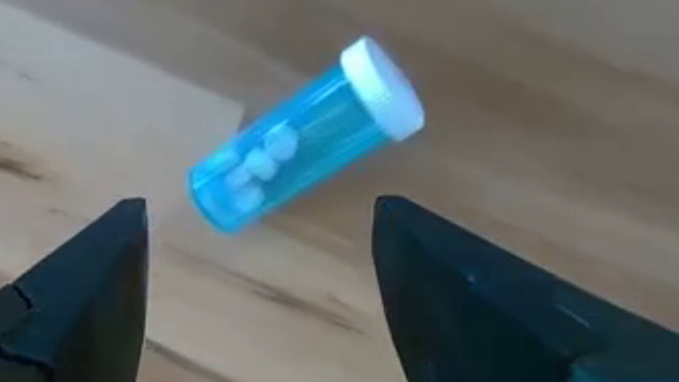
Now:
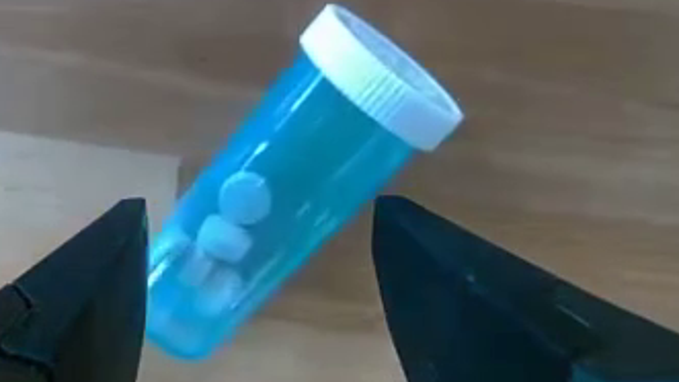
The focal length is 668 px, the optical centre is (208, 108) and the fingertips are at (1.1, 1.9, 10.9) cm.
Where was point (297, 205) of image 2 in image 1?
[310, 151]
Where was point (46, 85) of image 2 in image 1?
[166, 31]
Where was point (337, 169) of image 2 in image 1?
[342, 139]
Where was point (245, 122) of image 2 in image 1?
[291, 95]
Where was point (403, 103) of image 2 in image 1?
[391, 111]
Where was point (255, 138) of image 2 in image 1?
[295, 107]
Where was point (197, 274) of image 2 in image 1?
[239, 180]
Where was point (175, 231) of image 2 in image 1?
[231, 151]
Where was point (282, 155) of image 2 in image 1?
[310, 122]
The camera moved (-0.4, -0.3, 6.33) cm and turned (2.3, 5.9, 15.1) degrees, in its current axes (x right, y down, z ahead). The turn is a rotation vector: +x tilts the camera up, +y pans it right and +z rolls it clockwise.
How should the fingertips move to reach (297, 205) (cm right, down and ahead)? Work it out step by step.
Match in image 1: (310, 151)
Lens distortion: small
With the camera's turn undone = (310, 151) rotated by (-2.3, -5.9, -15.1) degrees = (252, 158)
Disparity in y = 158 - 205 = -47 px
Pixels from centre = 158 - 108 = 50 px
Depth = (focal length * move down - pixels from centre * move ahead) / disparity = (668 * (-0.3) - 50 * 6.33) / (-47) = (-200.4 - 316.5) / (-47) = -516.9 / (-47) = 11.0 cm
Right of the camera = (x - centre x) * depth / focal length = (297 - 208) * 11.0 / 668 = 1.5 cm
Down from the camera = (y - centre y) * depth / focal length = (205 - 108) * 11.0 / 668 = 1.6 cm
From the fingertips = (right, down, depth) - fingertips = (1.5, 1.6, 11.0) - (1.1, 1.9, 10.9) = (0.4, -0.3, 0.1) cm
Is that point where the fingertips would close? yes
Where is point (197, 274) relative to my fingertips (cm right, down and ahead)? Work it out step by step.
Match in image 1: (239, 180)
Lens distortion: small
With the camera's turn undone = (239, 180) rotated by (-2.3, -5.9, -15.1) degrees = (192, 205)
Disparity in y = 205 - 274 = -69 px
Pixels from centre = 205 - 108 = 97 px
Depth = (focal length * move down - pixels from centre * move ahead) / disparity = (668 * (-0.3) - 97 * 6.33) / (-69) = (-200.4 - 614.01) / (-69) = -814.41 / (-69) = 11.8 cm
Right of the camera = (x - centre x) * depth / focal length = (197 - 208) * 11.8 / 668 = -0.2 cm
Down from the camera = (y - centre y) * depth / focal length = (274 - 108) * 11.8 / 668 = 2.9 cm
From the fingertips = (right, down, depth) - fingertips = (-0.2, 2.9, 11.8) - (1.1, 1.9, 10.9) = (-1.3, 1.0, 0.9) cm
Is that point where the fingertips would close? maybe
